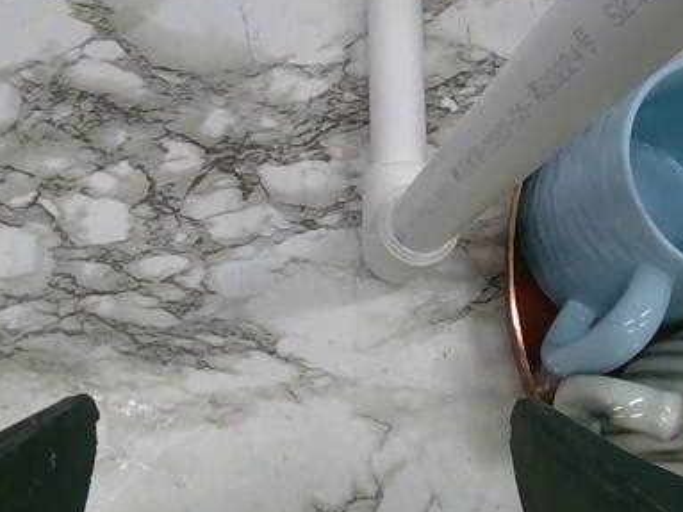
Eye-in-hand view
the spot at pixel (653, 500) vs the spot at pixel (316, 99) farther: spot at pixel (316, 99)
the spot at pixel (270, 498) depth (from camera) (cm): 28.9
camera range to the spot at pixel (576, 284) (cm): 29.8
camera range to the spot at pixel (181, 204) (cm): 31.7
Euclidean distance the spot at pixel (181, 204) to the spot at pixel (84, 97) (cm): 6.6
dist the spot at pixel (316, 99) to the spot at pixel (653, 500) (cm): 27.9
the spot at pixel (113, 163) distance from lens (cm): 31.6
